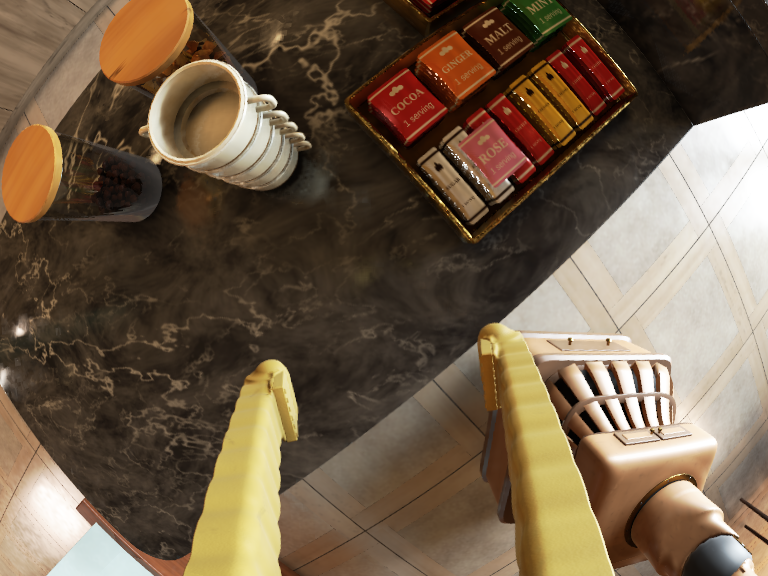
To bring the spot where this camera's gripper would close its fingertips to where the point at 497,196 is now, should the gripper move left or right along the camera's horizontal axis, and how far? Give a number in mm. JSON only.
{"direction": "right", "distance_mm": 138}

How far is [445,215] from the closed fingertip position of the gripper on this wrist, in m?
0.291

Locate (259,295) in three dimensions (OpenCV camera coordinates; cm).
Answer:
(-17.2, 1.0, 52.1)

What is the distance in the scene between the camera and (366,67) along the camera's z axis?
480 mm

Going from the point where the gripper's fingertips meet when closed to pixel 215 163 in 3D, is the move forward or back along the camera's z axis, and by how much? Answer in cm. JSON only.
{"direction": "forward", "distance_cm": 7.4}

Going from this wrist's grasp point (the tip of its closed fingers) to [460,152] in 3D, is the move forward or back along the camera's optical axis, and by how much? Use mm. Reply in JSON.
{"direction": "forward", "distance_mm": 220}

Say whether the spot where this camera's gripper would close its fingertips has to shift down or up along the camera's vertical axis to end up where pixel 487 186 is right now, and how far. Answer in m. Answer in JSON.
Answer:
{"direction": "up", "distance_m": 0.176}

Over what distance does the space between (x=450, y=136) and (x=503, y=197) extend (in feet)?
0.325

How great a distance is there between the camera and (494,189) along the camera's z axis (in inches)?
17.88

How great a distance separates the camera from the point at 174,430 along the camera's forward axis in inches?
21.65

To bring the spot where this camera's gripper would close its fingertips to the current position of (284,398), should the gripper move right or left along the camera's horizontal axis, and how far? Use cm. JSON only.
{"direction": "left", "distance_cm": 5.2}

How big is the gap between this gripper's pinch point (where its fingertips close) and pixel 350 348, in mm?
307

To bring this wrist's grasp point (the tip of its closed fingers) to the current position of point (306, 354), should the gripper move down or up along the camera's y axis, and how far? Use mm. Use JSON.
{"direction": "down", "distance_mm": 40}

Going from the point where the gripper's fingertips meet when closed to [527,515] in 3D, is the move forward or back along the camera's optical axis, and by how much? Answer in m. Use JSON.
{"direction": "back", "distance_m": 0.152}

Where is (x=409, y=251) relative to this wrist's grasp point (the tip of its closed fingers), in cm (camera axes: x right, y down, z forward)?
(3.3, -10.1, 28.5)

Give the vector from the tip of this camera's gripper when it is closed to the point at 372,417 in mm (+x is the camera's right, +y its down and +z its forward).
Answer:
(-18, 134, 315)

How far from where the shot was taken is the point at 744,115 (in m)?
1.164

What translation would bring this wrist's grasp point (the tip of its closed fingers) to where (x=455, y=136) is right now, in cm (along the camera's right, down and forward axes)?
(8.6, -23.7, 21.9)
